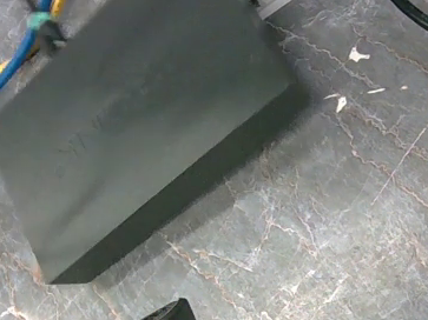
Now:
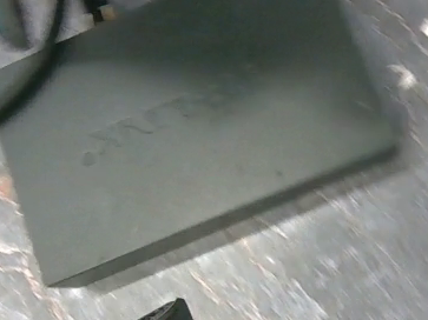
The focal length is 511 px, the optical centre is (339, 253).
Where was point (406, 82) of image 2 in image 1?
[341, 107]
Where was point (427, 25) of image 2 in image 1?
[351, 50]
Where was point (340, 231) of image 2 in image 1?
[297, 254]
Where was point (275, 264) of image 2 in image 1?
[244, 298]
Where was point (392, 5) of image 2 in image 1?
[319, 44]
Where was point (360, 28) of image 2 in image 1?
[295, 71]
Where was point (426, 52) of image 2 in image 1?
[353, 74]
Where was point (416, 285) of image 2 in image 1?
[374, 294]
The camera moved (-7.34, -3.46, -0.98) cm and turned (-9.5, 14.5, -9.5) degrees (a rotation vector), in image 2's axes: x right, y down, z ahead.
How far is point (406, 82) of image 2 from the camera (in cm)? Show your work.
Same point in image 1: (341, 107)
Lens distortion: small
Corrected for the turn = (341, 107) rotated by (9.5, -14.5, 9.5) degrees = (239, -4)
Disparity in x = 239 - 406 = -167 px
Pixels from centre = 239 - 339 = -100 px
Depth = (focal length * move right - pixels from centre * move ahead) / disparity = (511 * (-7.34) - (-100) * (-0.98)) / (-167) = (-3750.74 - 98) / (-167) = -3848.74 / (-167) = 23.0 cm
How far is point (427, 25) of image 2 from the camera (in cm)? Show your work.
Same point in image 1: (351, 50)
Lens distortion: small
Corrected for the turn = (351, 50) rotated by (9.5, -14.5, 9.5) degrees = (260, -67)
Disparity in x = 260 - 427 = -167 px
Pixels from centre = 260 - 339 = -79 px
Depth = (focal length * move right - pixels from centre * move ahead) / disparity = (511 * (-7.34) - (-79) * (-0.98)) / (-167) = (-3750.74 - 77.42) / (-167) = -3828.16 / (-167) = 22.9 cm
